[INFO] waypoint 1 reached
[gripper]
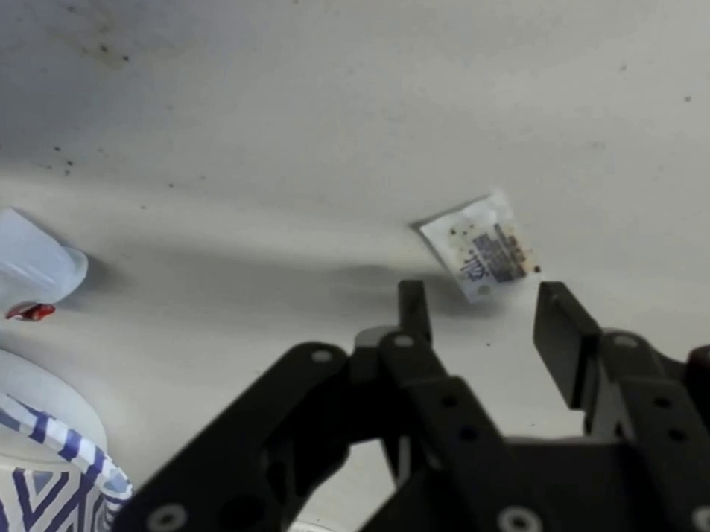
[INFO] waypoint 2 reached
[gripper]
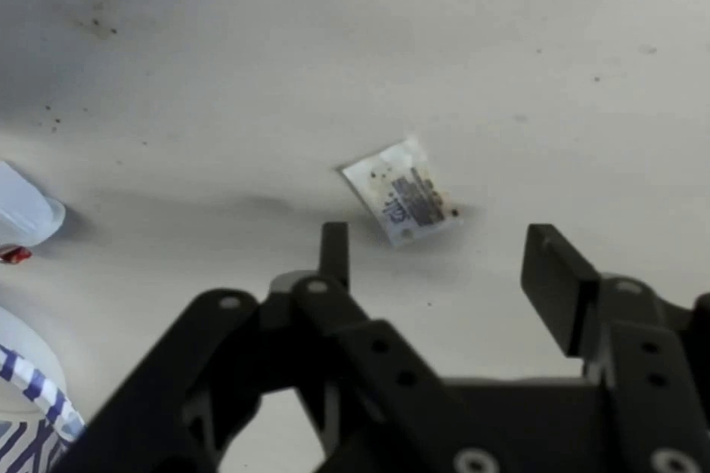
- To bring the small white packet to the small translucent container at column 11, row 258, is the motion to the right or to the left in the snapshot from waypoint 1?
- Left.
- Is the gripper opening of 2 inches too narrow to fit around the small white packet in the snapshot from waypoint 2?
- No.
